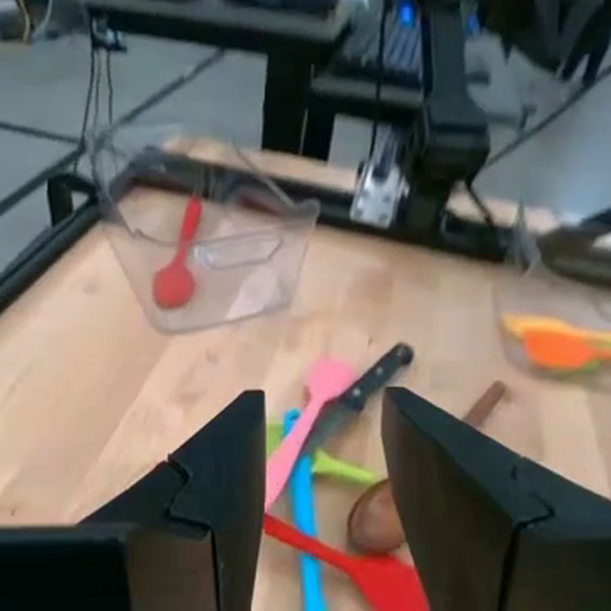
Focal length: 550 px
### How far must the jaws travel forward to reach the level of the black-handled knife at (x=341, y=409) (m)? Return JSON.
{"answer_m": 0.282}

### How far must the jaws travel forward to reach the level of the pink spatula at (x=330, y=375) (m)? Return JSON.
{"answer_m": 0.331}

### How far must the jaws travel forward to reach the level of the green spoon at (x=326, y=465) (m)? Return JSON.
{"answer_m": 0.238}

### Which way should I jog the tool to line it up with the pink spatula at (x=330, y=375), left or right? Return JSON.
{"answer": "right"}

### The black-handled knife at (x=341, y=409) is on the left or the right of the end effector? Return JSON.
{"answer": "right"}

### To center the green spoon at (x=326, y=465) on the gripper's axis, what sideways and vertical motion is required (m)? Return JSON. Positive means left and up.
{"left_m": -0.030, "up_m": -0.185}

